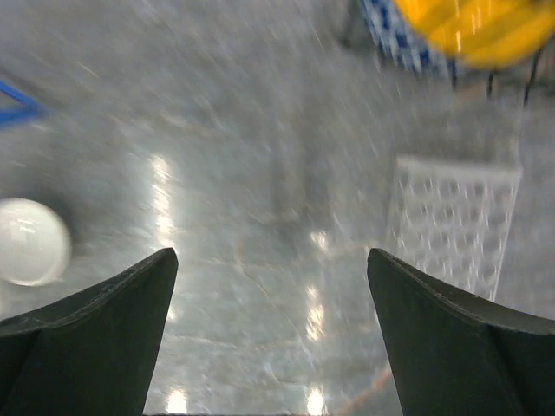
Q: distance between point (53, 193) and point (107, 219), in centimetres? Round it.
Estimated: 5 centimetres.
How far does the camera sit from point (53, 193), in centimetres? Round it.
Looks like 27 centimetres.
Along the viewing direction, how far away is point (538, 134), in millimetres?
About 257 millimetres from the camera.
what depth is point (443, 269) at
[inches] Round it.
Around 11 inches.
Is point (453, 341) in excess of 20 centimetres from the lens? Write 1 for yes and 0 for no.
0
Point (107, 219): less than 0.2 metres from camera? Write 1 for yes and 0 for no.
0
